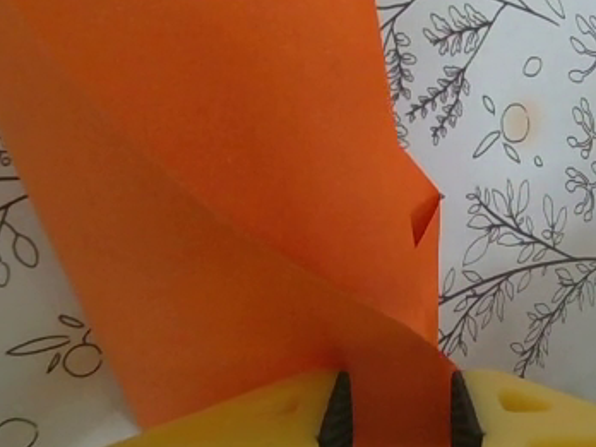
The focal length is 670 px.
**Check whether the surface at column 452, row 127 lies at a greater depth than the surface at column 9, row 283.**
yes

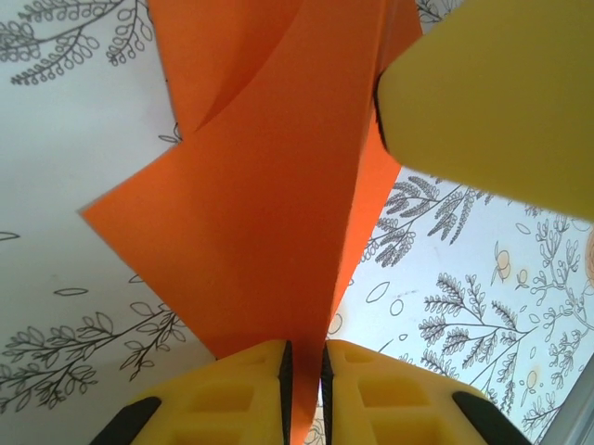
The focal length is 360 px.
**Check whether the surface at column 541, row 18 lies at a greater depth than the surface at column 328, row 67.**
no

